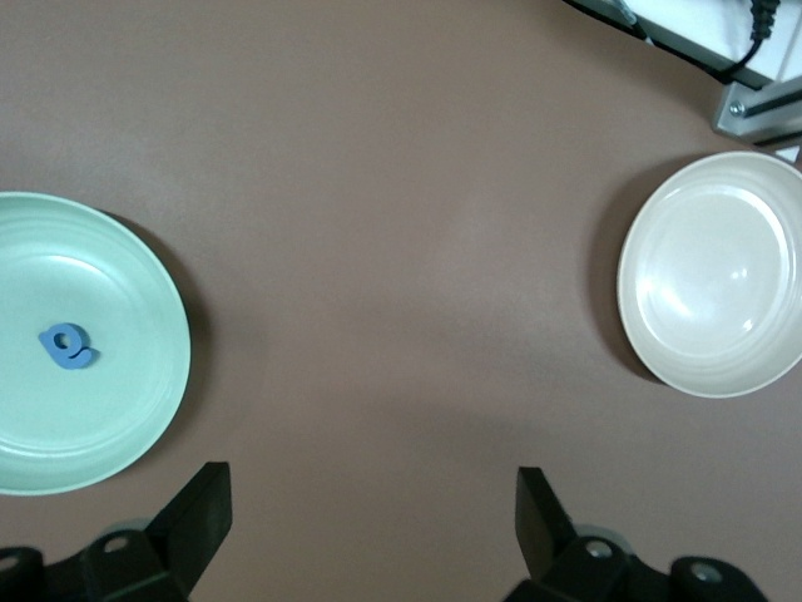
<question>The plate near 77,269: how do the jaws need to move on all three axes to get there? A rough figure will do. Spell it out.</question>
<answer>left twenty-two centimetres, up seven centimetres, forward seventeen centimetres</answer>
